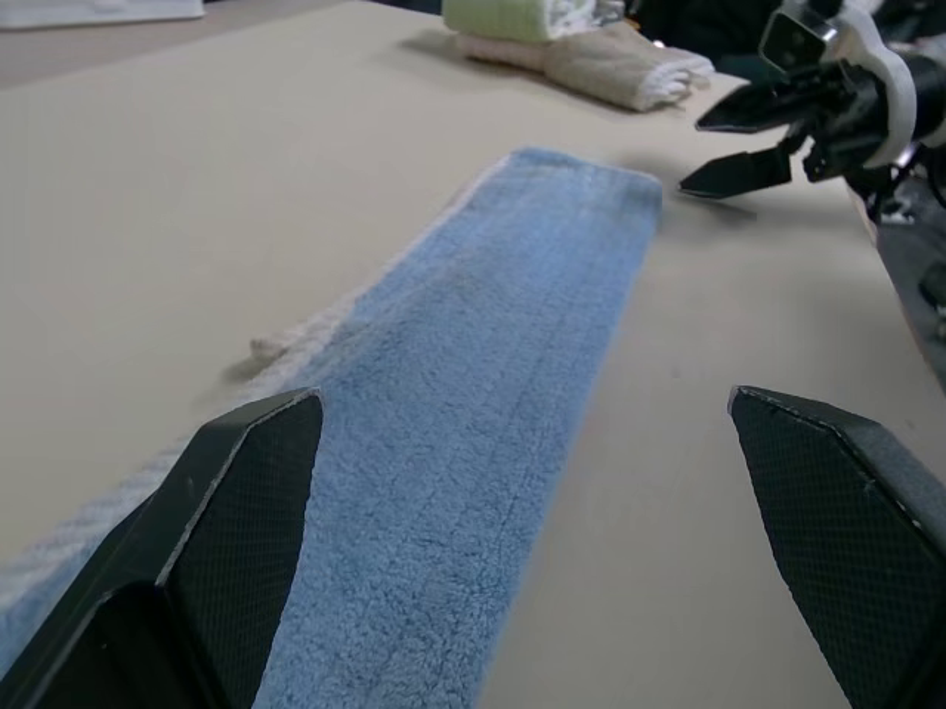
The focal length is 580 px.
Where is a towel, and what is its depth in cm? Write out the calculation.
Pixel: (454, 368)
Edges: (266, 370), (556, 481)
Size in the image = sqrt((556 - 266)^2 + (481 - 370)^2) = 311 px
True size: about 10.7 cm
Distance from the camera = focal length * true size / size in the image = 580 * 10.7 / 311 = 20.0 cm
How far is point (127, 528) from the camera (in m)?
0.062
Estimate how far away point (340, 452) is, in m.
0.174
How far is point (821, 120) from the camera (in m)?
0.340
